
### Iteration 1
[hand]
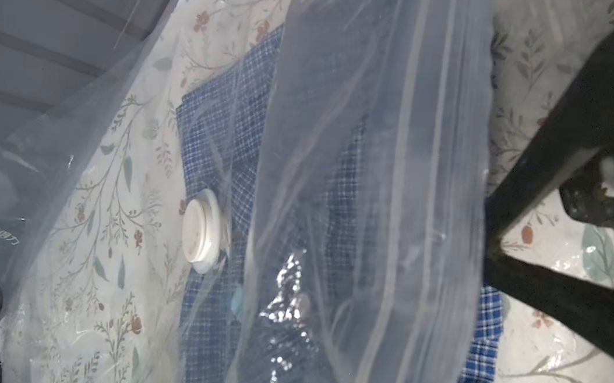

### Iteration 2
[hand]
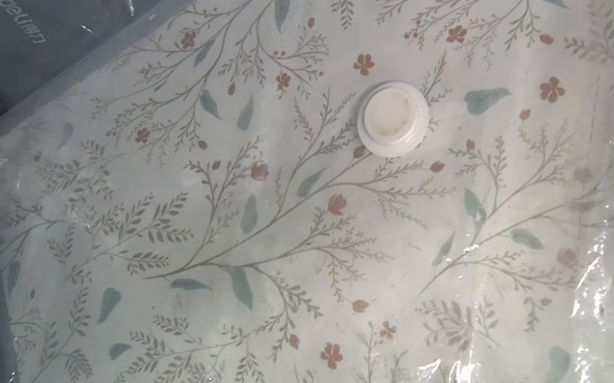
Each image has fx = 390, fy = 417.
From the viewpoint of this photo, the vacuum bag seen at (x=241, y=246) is 328 mm away.
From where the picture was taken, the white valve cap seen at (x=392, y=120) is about 299 mm away.
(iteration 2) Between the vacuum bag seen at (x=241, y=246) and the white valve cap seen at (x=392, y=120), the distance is 152 mm.
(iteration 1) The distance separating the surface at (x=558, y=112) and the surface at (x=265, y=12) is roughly 278 mm.
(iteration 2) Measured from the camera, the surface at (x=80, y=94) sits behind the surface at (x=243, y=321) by 129 mm.
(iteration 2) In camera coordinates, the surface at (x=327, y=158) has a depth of 315 mm.
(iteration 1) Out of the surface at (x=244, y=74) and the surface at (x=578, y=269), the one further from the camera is the surface at (x=244, y=74).
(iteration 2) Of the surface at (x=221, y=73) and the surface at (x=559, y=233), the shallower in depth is the surface at (x=559, y=233).
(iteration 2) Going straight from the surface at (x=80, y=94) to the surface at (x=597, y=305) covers 484 mm.
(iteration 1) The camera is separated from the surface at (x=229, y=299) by 283 mm.
